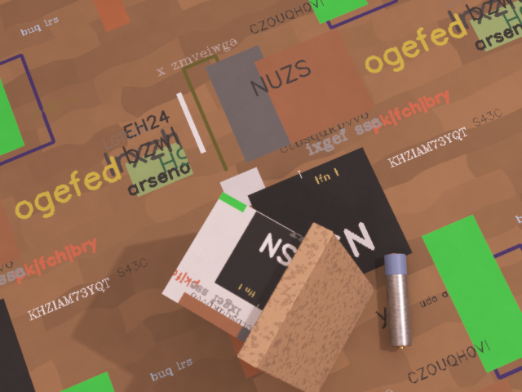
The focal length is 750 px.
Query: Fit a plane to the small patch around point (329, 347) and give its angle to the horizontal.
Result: 71 degrees
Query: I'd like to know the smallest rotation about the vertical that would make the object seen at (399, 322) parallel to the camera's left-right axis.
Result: 89 degrees
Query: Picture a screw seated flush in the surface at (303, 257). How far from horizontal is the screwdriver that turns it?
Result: 71 degrees
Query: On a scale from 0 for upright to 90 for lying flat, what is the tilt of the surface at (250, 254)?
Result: 90 degrees
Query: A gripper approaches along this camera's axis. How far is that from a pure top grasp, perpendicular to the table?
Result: 13 degrees
